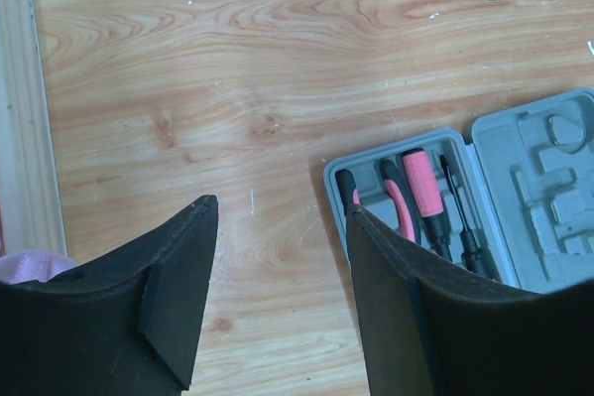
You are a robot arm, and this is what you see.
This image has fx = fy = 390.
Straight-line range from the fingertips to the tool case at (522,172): twenty-eight centimetres.
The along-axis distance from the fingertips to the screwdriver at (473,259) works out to six centimetres.
